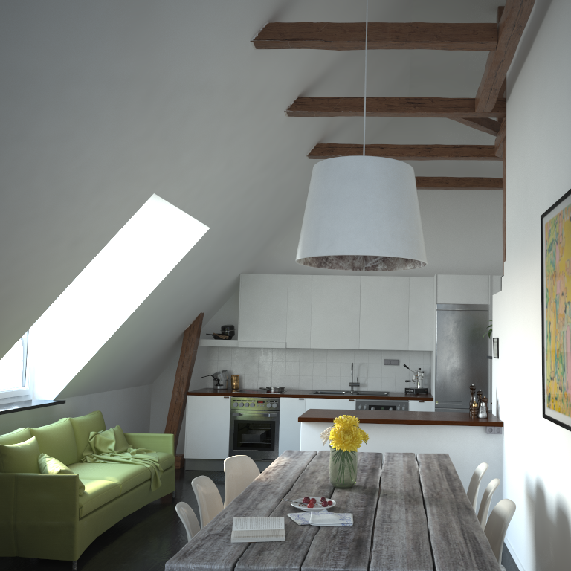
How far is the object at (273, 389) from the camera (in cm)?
816.5
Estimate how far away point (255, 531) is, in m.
2.569
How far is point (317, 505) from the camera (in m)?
2.975
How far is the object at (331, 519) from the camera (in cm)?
278.7
